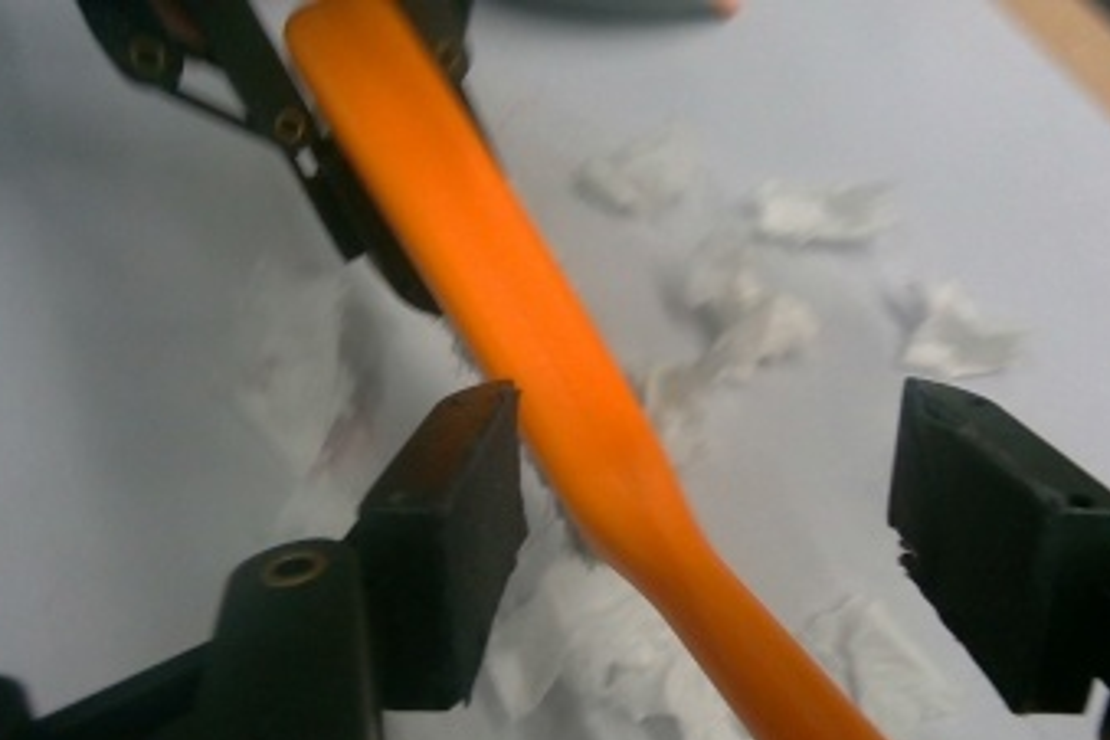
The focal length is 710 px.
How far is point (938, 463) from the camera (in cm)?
8.7
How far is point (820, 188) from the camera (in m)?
0.313
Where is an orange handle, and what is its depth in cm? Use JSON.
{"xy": [391, 106], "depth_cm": 12.2}
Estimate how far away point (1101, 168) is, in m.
0.345
